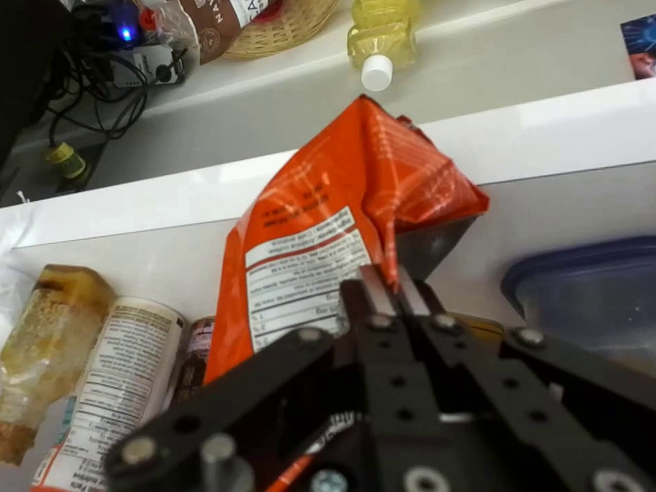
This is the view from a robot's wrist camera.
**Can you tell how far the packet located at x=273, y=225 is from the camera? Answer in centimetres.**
~18 cm

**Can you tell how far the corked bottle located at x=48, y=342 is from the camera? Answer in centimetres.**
~30 cm

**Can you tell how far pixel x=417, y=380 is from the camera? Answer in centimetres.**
~10 cm

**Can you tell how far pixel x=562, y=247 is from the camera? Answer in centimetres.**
~22 cm

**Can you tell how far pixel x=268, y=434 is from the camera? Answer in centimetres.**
~10 cm

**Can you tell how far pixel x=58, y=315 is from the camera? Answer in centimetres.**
~30 cm

